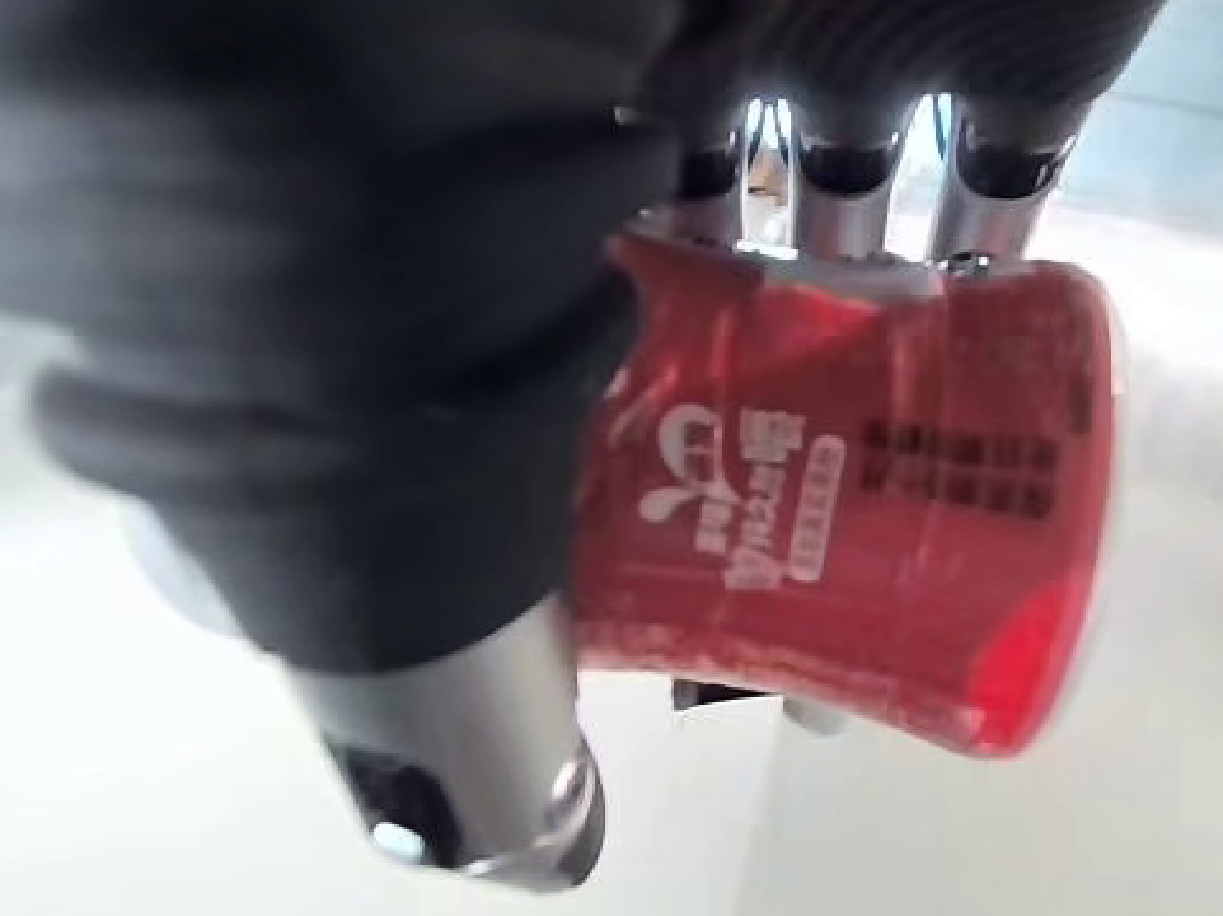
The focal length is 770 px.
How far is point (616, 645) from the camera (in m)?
0.092
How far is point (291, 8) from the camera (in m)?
0.040
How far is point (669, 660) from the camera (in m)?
0.092
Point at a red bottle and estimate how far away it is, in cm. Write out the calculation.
Location: (845, 489)
Edges: (811, 696), (880, 266)
Size in pixels = √((880 − 811)² + (696 − 266)²) = 436 px
Real size ≈ 5.3 cm
Depth = focal length × real size / size in pixels = 770 × 5.3 / 436 = 9.4 cm
